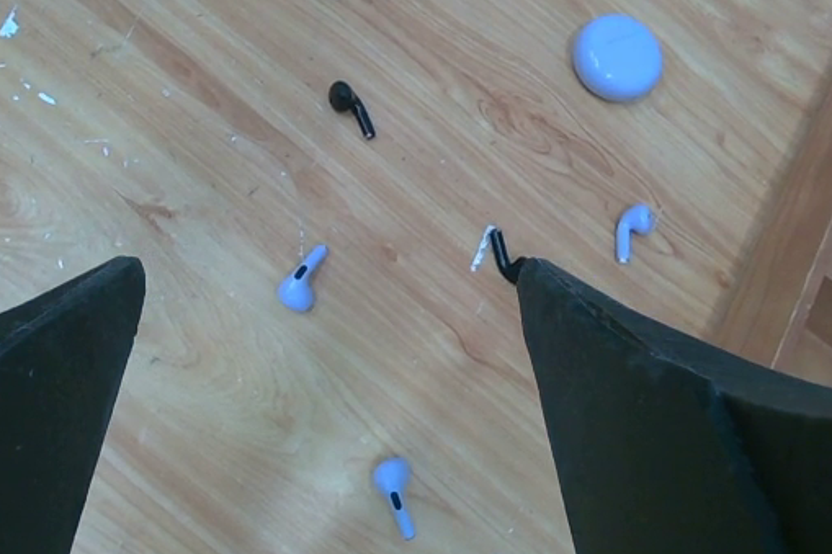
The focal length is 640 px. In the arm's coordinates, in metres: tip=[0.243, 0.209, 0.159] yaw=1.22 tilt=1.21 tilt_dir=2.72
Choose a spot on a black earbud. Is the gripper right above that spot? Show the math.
Black earbud: pixel (340, 97)
Spot straight below the gripper: (278, 342)
Error right in the image ≈ 0.025 m
Error up in the image ≈ 0.119 m
Image right, in the arm's axes = (cos(yaw), sin(yaw)) = (cos(1.22), sin(1.22)) = (0.344, 0.939)
Image up, in the arm's axes = (-sin(yaw), cos(yaw)) = (-0.939, 0.344)
Move = error right * image right + error up * image up = 0.025 * (0.344, 0.939) + 0.119 * (-0.939, 0.344) = (-0.103, 0.064) m
Goal = tip + move = (0.243, 0.209) + (-0.103, 0.064) = (0.140, 0.273) m
Length of the move = sqrt((-0.103)^2 + 0.064^2) = 0.121 m
Lined up (within 0.02 m)? 0.121 >= 0.02, so no
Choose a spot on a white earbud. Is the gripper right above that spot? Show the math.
White earbud: pixel (639, 219)
Spot straight below the gripper: (278, 342)
Error right in the image ≈ 0.182 m
Error up in the image ≈ 0.064 m
Image right, in the arm's axes = (cos(yaw), sin(yaw)) = (cos(1.22), sin(1.22)) = (0.344, 0.939)
Image up, in the arm's axes = (-sin(yaw), cos(yaw)) = (-0.939, 0.344)
Move = error right * image right + error up * image up = 0.182 * (0.344, 0.939) + 0.064 * (-0.939, 0.344) = (0.003, 0.193) m
Goal = tip + move = (0.243, 0.209) + (0.003, 0.193) = (0.246, 0.402) m
Length of the move = sqrt(0.003^2 + 0.193^2) = 0.193 m
Lined up (within 0.02 m)? 0.193 >= 0.02, so no
